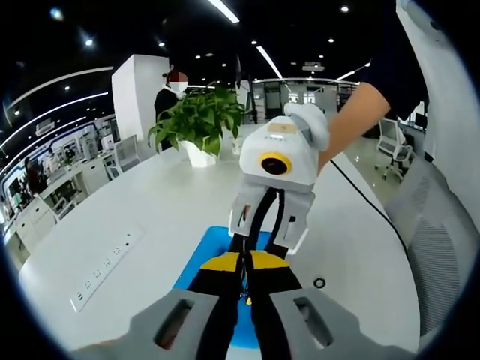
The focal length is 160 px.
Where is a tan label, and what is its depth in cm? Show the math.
Position in the image: (274, 127)
Edge pixels: (268, 127), (297, 129)
Span in the image = sqrt((297 - 268)^2 + (129 - 127)^2) = 29 px
Actual span: about 2.4 cm
Depth = focal length * actual span / span in the image = 160 * 2.4 / 29 = 13.2 cm
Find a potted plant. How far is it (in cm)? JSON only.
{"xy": [199, 116], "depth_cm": 48.1}
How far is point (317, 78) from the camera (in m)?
4.380
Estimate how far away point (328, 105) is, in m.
4.714
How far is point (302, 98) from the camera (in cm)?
490.4
